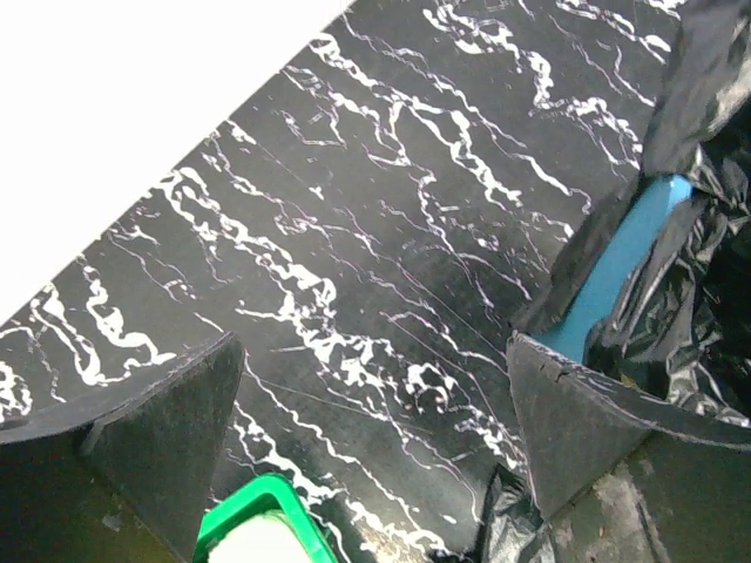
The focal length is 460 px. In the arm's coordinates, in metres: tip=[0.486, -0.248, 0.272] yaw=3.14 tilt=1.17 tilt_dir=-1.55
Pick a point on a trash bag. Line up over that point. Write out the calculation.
Trash bag: pixel (674, 339)
Spot straight below the gripper: (386, 397)
Error right in the image ~ 0.080 m
Error up in the image ~ -0.004 m
Image right, in the arm's axes = (cos(yaw), sin(yaw)) = (cos(3.14), sin(3.14)) = (-1.000, 0.002)
Image up, in the arm's axes = (-sin(yaw), cos(yaw)) = (-0.002, -1.000)
Move = error right * image right + error up * image up = 0.080 * (-1.000, 0.002) + (-0.004) * (-0.002, -1.000) = (-0.080, 0.004) m
New position = tip + move = (0.486, -0.248) + (-0.080, 0.004) = (0.406, -0.244) m
Distance to move = sqrt((-0.080)**2 + 0.004**2) = 0.080 m
Lined up to begin with (within 0.02 m)? 0.080 >= 0.02, so no
